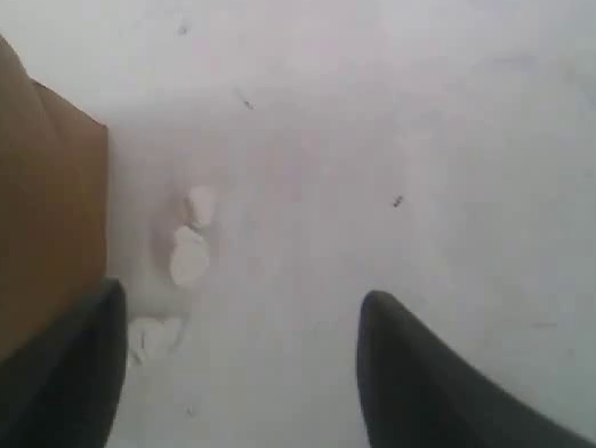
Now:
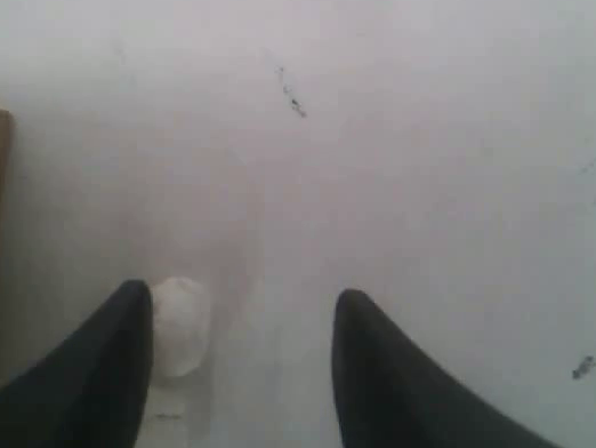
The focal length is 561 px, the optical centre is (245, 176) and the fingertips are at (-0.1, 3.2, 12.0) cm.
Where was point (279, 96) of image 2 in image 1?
[239, 101]
